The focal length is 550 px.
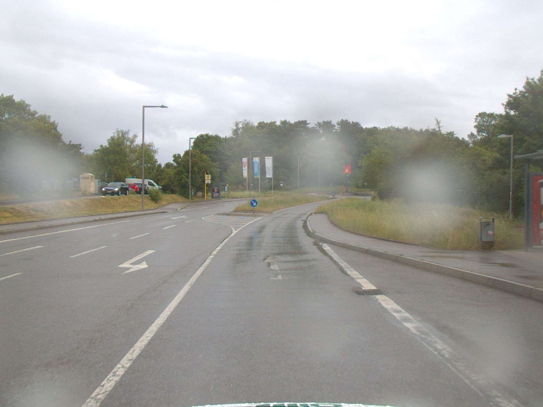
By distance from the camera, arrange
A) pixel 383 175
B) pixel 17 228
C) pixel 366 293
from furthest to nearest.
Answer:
1. pixel 383 175
2. pixel 17 228
3. pixel 366 293

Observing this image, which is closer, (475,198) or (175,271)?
(175,271)

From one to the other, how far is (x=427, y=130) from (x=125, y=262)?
42.8m

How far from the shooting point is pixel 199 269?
12.0m

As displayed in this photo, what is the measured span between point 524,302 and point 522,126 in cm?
2644

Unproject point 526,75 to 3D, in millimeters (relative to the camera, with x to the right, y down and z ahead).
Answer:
(14891, -7113, 31923)

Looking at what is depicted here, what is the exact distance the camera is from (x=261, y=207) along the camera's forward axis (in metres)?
50.7

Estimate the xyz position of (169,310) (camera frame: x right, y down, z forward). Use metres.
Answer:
(-1.41, 1.40, 7.58)

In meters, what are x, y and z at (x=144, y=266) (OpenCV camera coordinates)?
(-2.82, 1.34, 12.16)

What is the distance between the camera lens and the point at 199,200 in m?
77.4

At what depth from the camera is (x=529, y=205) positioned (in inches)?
561

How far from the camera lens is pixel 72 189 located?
54.9 metres

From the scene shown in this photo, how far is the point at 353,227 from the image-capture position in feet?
77.1

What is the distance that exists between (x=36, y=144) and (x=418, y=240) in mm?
39360

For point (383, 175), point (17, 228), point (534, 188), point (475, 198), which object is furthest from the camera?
point (383, 175)

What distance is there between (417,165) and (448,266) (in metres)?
40.8

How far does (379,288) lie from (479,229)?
6.91 metres

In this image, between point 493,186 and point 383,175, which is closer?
point 493,186

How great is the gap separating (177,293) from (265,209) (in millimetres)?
41332

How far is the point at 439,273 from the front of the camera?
1140cm

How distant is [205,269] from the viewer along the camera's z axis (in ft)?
39.2

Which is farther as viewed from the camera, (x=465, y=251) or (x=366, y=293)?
(x=465, y=251)

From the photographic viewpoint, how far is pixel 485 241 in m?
15.1
